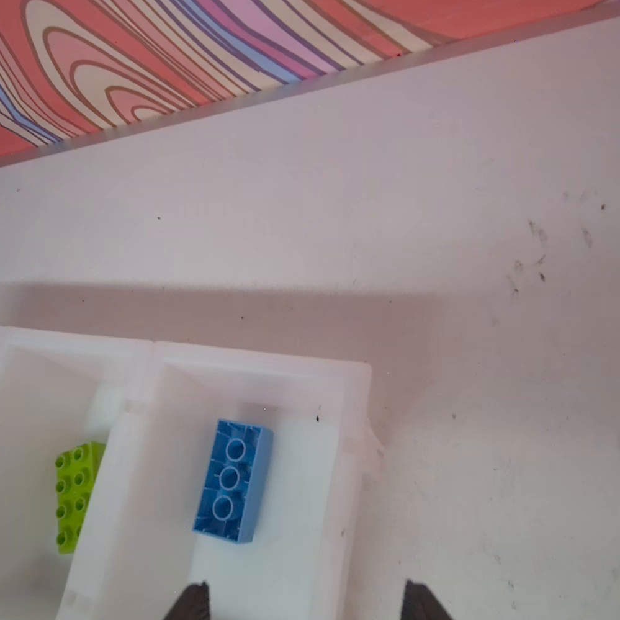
### If you stood facing the lens, would the lime green lego at [76, 466] be on your right compared to the blue lego at [233, 489]?
yes

### Is the lime green lego at [76, 466] less or more of a hazard to an arm working on the right side of the view than to one on the left?
less

